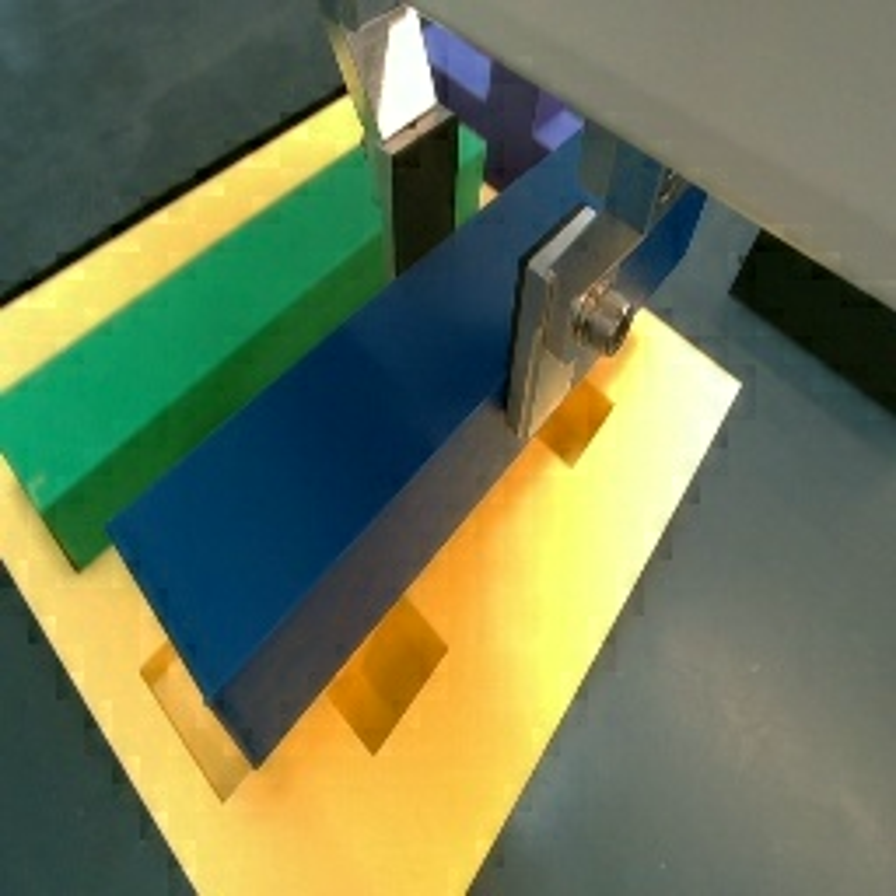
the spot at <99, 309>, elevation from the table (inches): 2.0
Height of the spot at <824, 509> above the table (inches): 0.0
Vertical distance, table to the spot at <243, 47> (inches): 1.3
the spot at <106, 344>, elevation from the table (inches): 3.1
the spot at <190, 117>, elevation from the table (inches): 0.9
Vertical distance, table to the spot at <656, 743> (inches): 0.0
